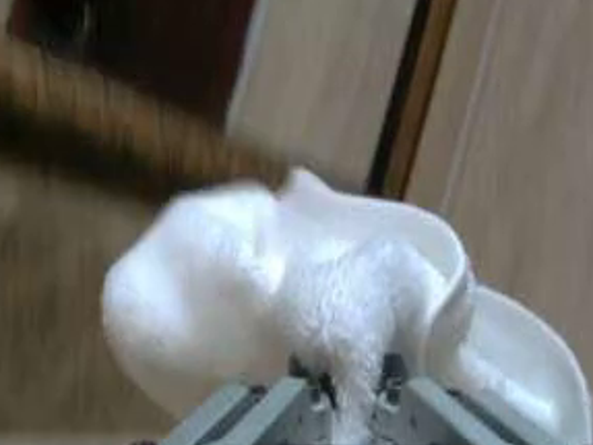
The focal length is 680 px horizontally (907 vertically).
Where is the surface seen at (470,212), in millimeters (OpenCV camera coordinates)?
(170, -9, 660)

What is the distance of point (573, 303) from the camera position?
22.92 inches

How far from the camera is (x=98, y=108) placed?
1.285ft

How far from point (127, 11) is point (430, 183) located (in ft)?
2.759

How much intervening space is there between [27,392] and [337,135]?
459mm

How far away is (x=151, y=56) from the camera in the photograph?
1.216m

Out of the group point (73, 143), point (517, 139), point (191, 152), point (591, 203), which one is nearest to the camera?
point (73, 143)

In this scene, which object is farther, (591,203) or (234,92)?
(234,92)

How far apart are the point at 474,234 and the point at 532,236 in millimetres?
58

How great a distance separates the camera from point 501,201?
64.0 cm

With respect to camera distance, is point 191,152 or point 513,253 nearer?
point 191,152

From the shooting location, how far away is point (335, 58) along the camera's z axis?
805 mm

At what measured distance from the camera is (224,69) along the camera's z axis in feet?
2.989

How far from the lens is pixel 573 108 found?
608mm

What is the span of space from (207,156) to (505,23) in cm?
36.5

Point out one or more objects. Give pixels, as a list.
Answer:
- towel (284, 288)

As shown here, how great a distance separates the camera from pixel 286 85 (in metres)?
0.847

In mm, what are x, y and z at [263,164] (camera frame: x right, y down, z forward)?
(-24, -32, 489)
